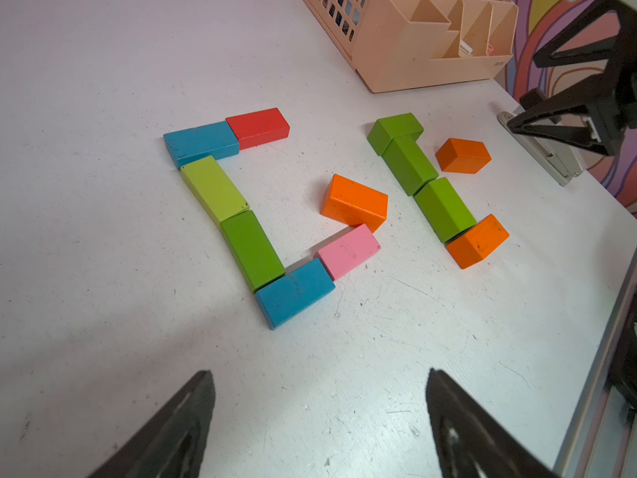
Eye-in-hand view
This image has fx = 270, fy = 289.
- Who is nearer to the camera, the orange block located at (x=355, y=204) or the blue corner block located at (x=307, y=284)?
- the blue corner block
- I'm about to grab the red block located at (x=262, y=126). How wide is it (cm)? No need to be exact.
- ~3 cm
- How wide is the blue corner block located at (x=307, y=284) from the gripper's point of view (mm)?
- ~29 mm
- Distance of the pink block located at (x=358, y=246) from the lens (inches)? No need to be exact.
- ~10 in
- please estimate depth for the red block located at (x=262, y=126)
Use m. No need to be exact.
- ~0.28 m
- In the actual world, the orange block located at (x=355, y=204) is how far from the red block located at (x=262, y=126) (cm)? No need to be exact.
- ~12 cm
